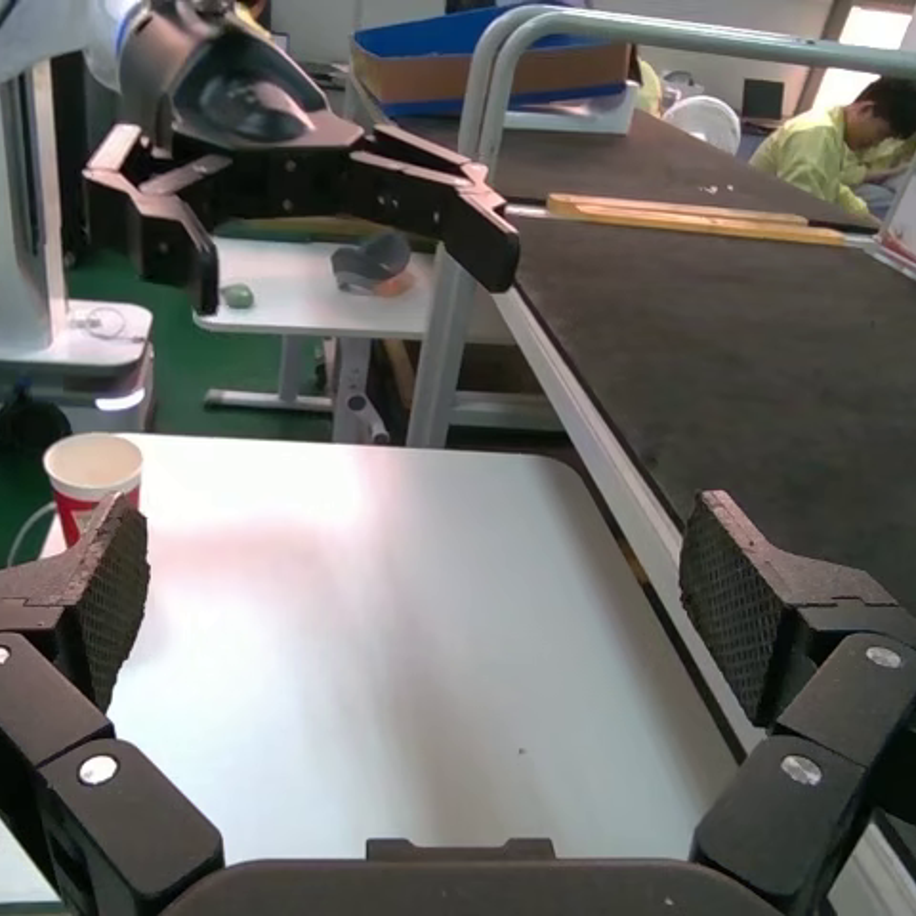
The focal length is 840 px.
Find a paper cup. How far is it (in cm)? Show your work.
Location: (90, 462)
Endpoints: (54, 495), (140, 471)
Apparent size = sqrt((140 - 54)^2 + (495 - 471)^2) = 89 px
Actual size: about 7.9 cm
Depth = focal length * actual size / apparent size = 840 * 7.9 / 89 = 74.6 cm
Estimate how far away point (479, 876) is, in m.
0.07
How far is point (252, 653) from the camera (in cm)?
72.9
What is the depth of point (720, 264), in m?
1.02
